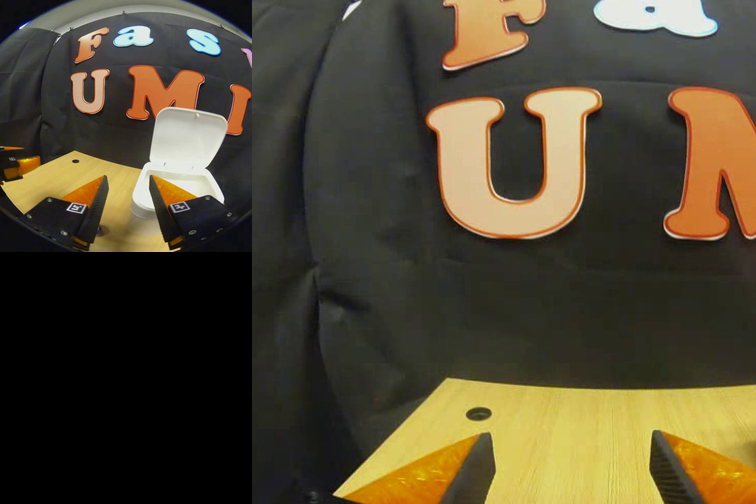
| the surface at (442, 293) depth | 60.7 cm |
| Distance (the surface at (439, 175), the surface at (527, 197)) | 16.9 cm |
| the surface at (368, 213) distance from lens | 62.0 cm |
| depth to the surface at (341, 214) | 61.6 cm |
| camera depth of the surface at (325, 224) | 60.6 cm |
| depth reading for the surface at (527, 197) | 54.2 cm |
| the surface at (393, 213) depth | 61.1 cm |
